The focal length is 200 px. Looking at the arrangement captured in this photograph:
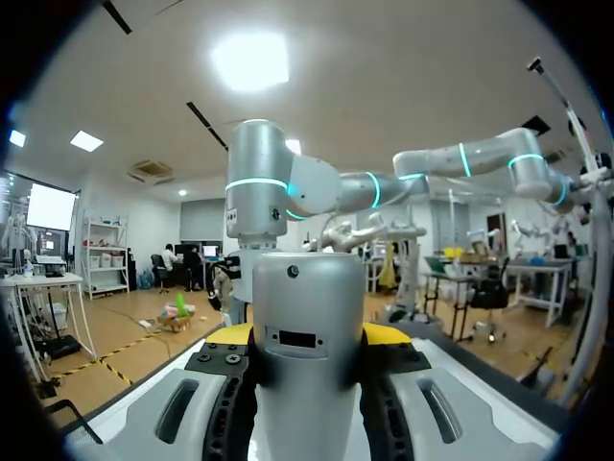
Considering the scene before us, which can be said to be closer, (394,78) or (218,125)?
(394,78)

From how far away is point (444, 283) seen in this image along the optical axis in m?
3.169

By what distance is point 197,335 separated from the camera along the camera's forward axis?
1891 millimetres

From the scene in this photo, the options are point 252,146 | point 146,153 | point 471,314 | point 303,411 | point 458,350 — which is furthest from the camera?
point 146,153

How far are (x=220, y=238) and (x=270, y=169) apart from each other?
195.83 inches

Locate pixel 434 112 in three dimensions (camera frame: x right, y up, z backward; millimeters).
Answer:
(1532, 1567, -1851)

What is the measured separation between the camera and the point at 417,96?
5.385 feet

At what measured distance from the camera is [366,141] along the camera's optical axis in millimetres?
2824

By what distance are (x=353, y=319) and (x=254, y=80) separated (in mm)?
2107

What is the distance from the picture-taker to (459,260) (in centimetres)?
357.3

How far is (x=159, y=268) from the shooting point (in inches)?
147.55

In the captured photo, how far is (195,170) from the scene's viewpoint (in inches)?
136.12

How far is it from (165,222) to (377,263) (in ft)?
18.411

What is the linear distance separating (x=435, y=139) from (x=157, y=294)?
597.9cm

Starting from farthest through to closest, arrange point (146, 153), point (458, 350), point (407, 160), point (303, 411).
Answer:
point (146, 153), point (407, 160), point (458, 350), point (303, 411)

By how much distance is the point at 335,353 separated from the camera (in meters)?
0.070

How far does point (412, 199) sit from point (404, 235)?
4.558 ft

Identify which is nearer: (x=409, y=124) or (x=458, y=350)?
(x=458, y=350)

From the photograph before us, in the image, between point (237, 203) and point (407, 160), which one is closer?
point (237, 203)

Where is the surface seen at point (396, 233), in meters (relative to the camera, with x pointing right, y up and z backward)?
(0.792, 0.037, -1.789)

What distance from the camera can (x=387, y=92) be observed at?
1.690 metres

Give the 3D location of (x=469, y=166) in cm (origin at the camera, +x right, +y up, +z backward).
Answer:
(43.9, 19.8, -41.5)

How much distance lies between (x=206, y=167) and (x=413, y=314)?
413.1cm
